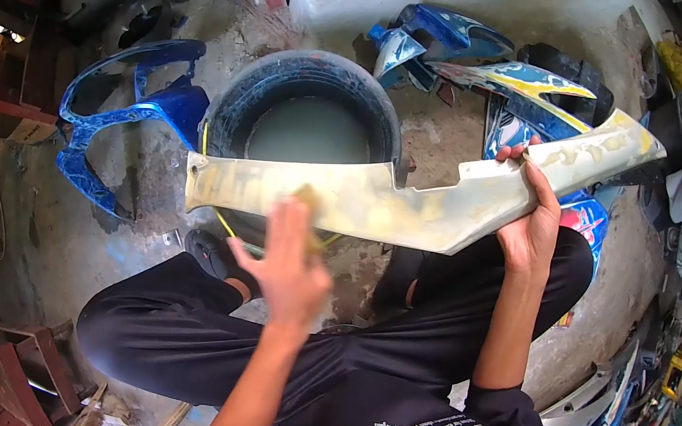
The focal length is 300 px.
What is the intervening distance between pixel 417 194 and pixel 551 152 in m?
0.170

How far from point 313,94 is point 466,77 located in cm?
37.1

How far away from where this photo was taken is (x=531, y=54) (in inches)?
24.56

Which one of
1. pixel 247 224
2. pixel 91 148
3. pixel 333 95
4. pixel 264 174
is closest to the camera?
pixel 264 174

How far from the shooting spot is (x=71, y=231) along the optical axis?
709mm

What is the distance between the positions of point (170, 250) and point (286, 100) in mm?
512

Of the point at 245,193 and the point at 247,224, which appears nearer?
the point at 245,193

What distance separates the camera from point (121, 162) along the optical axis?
28.37 inches

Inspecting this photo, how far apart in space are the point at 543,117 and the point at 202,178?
2.493 feet

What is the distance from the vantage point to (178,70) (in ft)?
2.325

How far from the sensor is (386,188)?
0.332 m

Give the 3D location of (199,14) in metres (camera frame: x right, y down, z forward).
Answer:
(-0.418, -0.629, 0.688)

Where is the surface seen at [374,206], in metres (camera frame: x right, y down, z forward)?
(0.040, -0.008, 0.346)

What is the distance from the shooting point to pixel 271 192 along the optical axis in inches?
15.29

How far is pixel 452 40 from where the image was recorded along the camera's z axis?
491mm

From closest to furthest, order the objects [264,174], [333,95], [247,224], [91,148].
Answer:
1. [264,174]
2. [247,224]
3. [333,95]
4. [91,148]

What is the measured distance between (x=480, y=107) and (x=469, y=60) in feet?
0.492

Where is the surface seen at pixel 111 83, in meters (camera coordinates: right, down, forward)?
(-0.715, -0.422, 0.660)

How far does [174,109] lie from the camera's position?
1.482 ft

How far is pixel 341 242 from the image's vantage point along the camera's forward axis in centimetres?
71.1

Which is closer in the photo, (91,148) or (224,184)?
(224,184)

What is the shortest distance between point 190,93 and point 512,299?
2.120 ft
